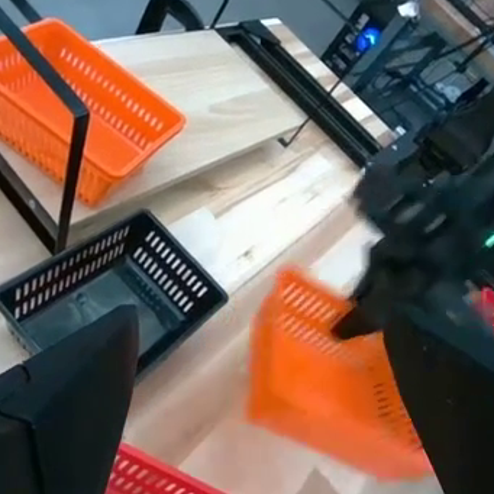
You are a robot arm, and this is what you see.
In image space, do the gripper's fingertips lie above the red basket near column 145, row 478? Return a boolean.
True.
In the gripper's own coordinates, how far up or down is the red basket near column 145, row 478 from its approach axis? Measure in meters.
The gripper's vertical error to the red basket near column 145, row 478, expressed in its own frame, is 0.201 m down.
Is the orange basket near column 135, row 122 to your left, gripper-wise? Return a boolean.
True
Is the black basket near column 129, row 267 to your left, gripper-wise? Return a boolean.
True
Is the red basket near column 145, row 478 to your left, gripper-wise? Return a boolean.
True
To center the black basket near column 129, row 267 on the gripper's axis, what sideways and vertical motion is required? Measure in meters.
It's 0.095 m to the left and 0.115 m down.
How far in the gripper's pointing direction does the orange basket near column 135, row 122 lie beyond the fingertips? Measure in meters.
0.355 m in the pointing direction.
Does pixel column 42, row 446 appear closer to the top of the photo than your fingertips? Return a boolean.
False.
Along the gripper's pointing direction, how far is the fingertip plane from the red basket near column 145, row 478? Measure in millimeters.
Roughly 145 mm.
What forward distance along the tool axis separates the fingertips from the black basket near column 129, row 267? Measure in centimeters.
It's 30.9 cm.
